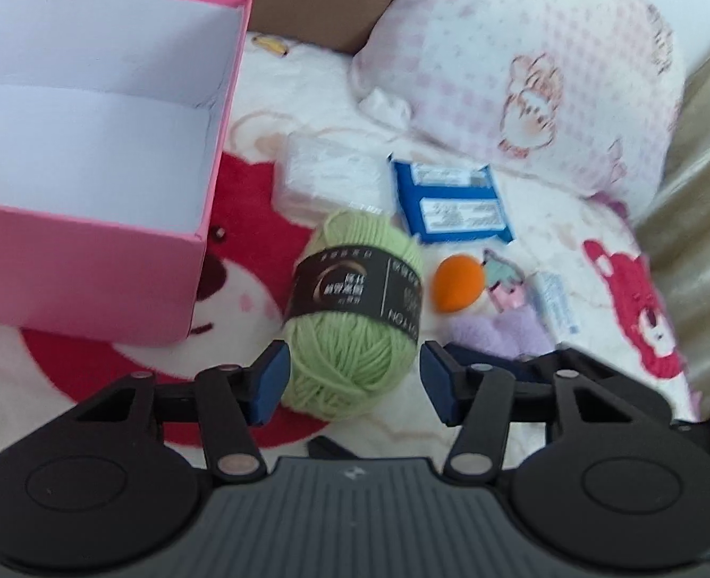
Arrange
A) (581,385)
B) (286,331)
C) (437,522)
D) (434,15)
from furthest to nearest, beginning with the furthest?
(434,15), (286,331), (581,385), (437,522)

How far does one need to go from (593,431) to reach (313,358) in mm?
143

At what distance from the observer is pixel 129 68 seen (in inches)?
9.61

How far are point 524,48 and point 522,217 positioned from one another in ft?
0.67

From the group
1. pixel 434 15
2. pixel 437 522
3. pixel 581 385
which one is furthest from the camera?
pixel 434 15

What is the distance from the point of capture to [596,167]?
1.569 ft

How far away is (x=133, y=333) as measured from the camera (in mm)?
180

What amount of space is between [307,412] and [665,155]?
722mm

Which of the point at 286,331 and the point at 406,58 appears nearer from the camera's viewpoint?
the point at 286,331

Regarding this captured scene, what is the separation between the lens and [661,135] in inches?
19.46

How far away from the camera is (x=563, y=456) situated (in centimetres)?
5.9

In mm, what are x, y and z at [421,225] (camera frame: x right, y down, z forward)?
(56, -53, 328)

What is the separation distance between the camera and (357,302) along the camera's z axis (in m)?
0.20

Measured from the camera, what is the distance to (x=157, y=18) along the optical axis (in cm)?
21.2

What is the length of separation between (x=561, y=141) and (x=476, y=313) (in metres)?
0.29

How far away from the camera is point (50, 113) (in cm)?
22.3

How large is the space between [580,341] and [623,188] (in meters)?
0.33

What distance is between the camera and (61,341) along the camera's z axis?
17.2 cm

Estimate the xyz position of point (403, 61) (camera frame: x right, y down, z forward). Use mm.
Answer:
(50, -230, 354)

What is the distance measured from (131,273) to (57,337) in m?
0.09

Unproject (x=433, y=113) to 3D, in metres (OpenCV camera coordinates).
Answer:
(0.083, -0.181, 0.377)

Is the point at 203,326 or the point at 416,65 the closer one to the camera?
the point at 203,326

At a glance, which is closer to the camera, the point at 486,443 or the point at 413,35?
the point at 486,443
